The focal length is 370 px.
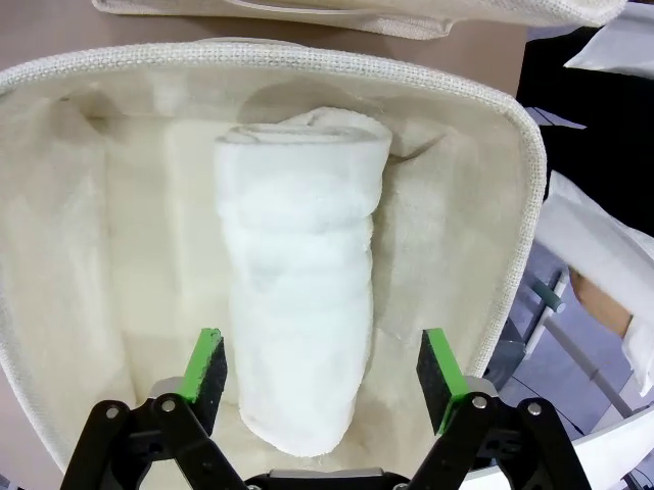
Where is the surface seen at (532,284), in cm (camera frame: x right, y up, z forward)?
(82.9, -12.9, 134.9)

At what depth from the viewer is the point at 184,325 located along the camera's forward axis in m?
0.253

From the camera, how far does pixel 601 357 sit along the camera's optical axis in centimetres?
160.3

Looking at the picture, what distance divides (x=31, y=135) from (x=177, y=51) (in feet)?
0.328

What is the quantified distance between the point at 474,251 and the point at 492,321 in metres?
0.038

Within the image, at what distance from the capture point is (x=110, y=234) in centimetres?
21.3

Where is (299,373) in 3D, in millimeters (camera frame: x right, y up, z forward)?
(-15, -66, 196)

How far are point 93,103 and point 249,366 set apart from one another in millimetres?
165

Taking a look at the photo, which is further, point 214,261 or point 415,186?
point 214,261

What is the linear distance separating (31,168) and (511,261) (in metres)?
0.217

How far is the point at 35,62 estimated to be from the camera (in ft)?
0.247

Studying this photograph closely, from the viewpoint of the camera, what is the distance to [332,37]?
19.2 centimetres

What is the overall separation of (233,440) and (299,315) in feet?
0.522

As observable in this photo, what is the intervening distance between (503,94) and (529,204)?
0.146 feet

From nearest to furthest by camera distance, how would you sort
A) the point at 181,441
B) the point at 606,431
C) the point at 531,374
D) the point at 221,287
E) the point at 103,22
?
the point at 181,441 → the point at 103,22 → the point at 221,287 → the point at 606,431 → the point at 531,374

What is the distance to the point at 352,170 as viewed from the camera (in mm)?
156

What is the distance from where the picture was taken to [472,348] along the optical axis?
0.534 feet

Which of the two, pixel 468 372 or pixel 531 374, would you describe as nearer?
pixel 468 372

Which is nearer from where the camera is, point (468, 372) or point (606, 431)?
point (468, 372)

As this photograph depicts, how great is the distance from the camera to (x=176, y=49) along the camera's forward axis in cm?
8.5

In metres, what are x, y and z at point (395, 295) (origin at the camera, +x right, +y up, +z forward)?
(0.045, -0.028, 0.242)

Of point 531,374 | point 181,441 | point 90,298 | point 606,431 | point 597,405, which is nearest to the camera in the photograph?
point 181,441

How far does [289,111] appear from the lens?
0.623 feet
